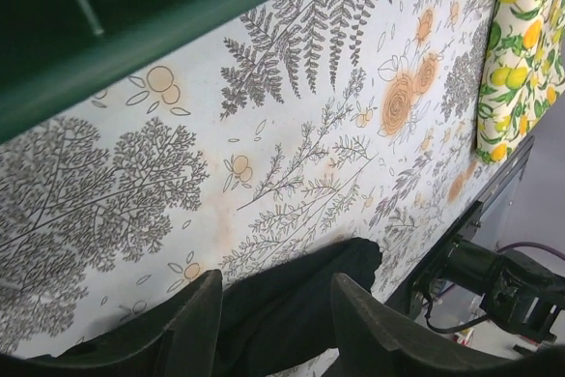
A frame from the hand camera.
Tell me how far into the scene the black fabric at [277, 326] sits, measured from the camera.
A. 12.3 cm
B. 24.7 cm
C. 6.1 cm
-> B
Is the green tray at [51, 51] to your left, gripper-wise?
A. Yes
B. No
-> A
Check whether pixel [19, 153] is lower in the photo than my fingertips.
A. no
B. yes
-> A
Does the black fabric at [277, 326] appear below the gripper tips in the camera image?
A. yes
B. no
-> A
